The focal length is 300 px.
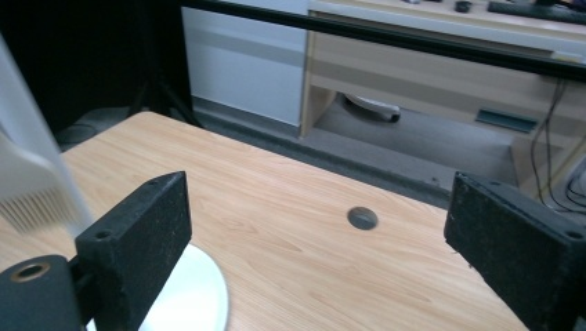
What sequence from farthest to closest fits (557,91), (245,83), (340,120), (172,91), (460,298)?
(340,120)
(245,83)
(172,91)
(557,91)
(460,298)

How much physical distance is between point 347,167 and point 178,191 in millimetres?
1486

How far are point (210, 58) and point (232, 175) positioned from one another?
1.316m

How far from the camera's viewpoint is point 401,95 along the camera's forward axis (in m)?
1.370

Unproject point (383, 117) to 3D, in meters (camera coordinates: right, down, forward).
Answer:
(0.597, -0.310, 1.969)

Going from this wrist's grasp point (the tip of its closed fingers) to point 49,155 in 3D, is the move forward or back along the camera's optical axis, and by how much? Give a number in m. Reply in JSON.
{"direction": "forward", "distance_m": 0.072}

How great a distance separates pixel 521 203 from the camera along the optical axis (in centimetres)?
7.2

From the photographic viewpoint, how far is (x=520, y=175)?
4.994 feet

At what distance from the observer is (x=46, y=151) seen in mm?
182

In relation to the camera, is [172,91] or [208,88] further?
[208,88]

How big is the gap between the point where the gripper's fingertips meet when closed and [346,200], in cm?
40.9

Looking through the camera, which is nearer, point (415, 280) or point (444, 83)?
point (415, 280)

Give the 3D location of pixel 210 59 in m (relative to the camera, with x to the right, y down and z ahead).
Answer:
(-0.452, -0.583, 1.658)

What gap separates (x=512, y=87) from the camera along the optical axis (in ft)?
3.849

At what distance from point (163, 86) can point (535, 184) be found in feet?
6.024

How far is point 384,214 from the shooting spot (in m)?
0.489

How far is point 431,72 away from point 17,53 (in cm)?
173.6

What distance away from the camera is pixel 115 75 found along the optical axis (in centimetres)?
168.1

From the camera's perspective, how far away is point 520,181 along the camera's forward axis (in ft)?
4.937

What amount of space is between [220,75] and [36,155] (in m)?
1.613

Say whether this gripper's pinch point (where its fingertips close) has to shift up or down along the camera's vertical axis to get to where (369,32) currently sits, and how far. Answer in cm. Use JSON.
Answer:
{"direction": "up", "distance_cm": 43.9}

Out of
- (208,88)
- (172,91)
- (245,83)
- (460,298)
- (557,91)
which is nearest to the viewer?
(460,298)

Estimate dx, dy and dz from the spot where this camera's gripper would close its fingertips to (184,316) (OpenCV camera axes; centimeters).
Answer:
(-12.9, 16.3, 22.1)

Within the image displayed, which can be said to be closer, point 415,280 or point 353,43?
point 415,280

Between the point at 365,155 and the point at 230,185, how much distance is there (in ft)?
4.023

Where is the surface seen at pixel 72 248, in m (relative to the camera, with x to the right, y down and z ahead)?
(-0.297, 0.114, 0.403)

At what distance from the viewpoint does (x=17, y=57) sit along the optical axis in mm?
1247
